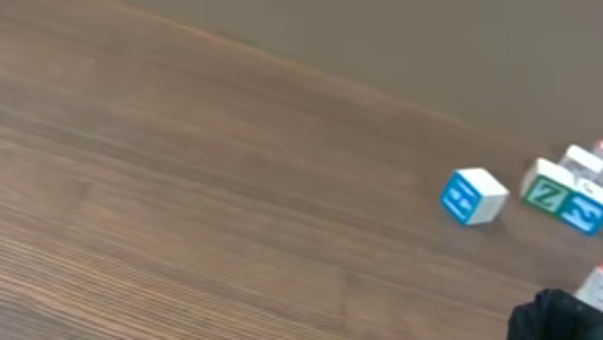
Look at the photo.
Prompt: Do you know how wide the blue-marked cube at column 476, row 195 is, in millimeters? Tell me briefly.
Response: 44 millimetres or so.

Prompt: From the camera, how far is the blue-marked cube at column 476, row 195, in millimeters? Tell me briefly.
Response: 466 millimetres or so.

